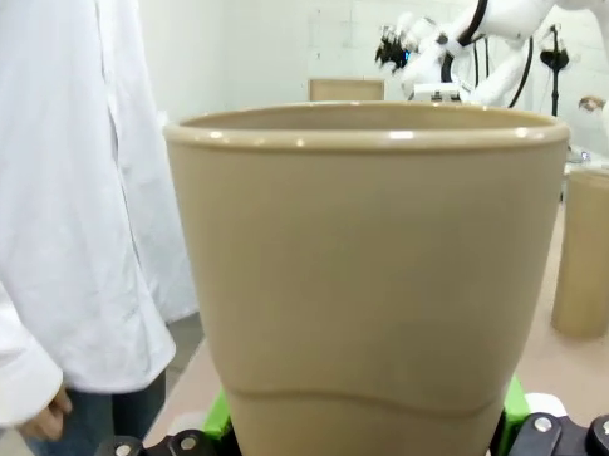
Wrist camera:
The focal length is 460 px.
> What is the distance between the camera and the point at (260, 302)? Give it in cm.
About 6.9 cm.
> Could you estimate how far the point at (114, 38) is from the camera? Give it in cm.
About 51.4 cm.
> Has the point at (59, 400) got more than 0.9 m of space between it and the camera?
Nope.
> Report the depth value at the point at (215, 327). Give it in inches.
About 3.1 in.
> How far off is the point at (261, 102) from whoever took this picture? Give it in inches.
About 146.3 in.
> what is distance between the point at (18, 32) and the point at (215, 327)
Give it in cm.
About 48.1 cm.
